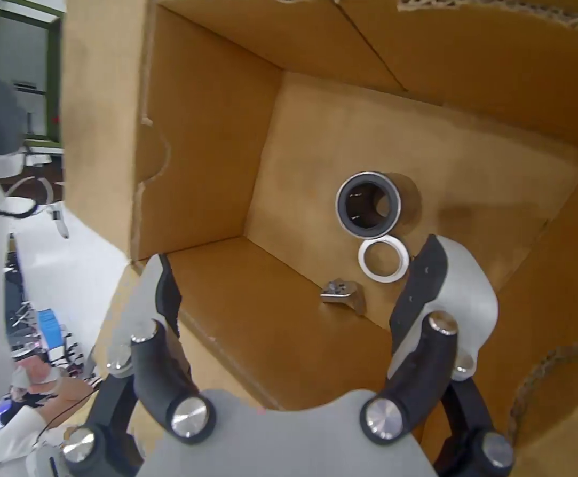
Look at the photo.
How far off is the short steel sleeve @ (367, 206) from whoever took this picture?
233 millimeters
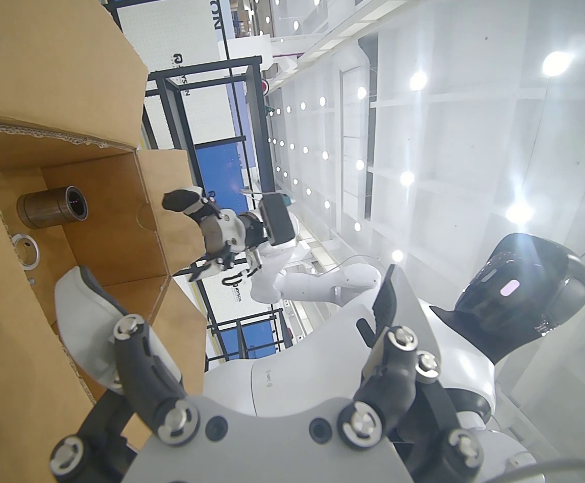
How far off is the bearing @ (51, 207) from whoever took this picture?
294 millimeters
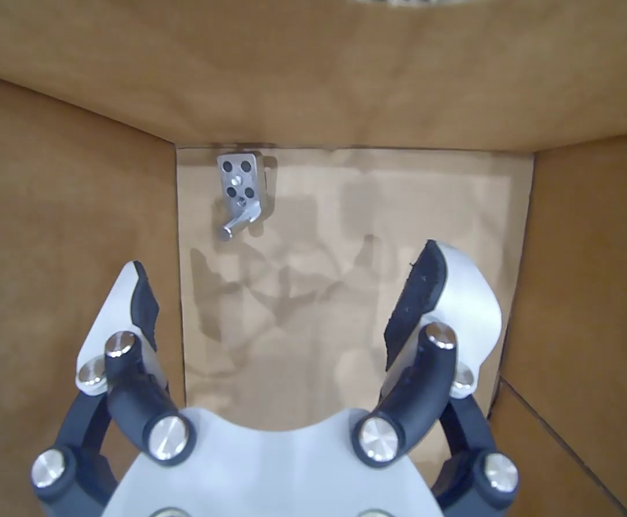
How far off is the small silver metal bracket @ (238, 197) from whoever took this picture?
158 millimeters
